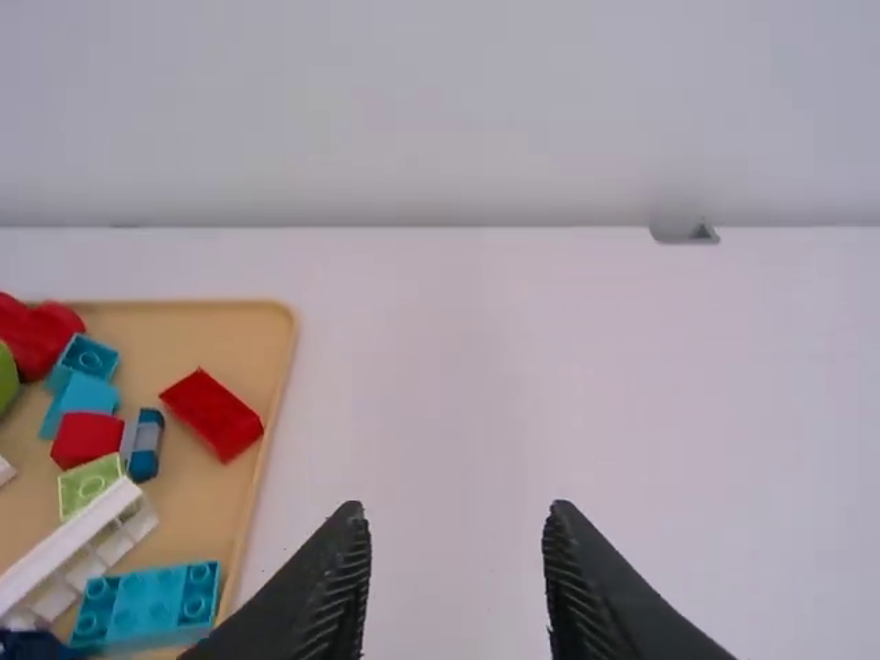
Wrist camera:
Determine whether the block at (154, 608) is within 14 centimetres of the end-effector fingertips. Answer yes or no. No
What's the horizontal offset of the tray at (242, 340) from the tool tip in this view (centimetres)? 16.1 centimetres left
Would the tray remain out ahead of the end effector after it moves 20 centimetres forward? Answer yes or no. Yes
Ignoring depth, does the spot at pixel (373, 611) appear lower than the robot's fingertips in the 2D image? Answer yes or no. Yes
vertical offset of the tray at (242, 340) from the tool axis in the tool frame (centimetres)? 11.1 centimetres down
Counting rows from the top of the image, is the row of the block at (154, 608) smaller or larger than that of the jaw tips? Larger
